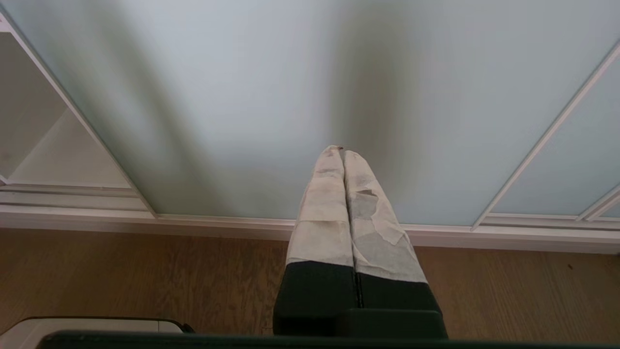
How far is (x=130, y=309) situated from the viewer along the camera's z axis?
30.14 inches

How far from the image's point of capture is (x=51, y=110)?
3.435 ft

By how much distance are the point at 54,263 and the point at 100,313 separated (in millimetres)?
222

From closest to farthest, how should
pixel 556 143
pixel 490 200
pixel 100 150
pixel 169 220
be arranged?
1. pixel 556 143
2. pixel 490 200
3. pixel 169 220
4. pixel 100 150

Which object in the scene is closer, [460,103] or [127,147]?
[460,103]

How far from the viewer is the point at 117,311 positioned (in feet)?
2.494

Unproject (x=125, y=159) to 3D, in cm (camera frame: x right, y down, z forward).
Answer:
(-39.7, -3.2, 66.2)

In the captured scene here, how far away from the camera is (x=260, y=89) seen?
50.1 cm

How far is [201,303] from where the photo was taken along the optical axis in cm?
77.5

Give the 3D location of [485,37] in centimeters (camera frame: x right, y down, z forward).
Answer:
(23.4, -18.4, 41.5)

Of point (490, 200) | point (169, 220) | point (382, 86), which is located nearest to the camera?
point (382, 86)

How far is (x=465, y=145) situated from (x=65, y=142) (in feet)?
3.859

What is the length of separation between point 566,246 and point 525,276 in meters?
0.159

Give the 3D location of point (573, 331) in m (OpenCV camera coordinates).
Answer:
(0.642, 0.384, 0.753)

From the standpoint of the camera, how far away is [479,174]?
2.096ft

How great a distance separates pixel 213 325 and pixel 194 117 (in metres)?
0.500

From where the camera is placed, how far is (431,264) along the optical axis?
2.799 ft

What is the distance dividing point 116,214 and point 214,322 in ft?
1.322

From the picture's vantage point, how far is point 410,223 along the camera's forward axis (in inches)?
31.97

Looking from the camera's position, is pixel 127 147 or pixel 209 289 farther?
pixel 209 289

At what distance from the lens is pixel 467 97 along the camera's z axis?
49.0 centimetres

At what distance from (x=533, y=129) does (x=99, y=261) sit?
1.062 meters
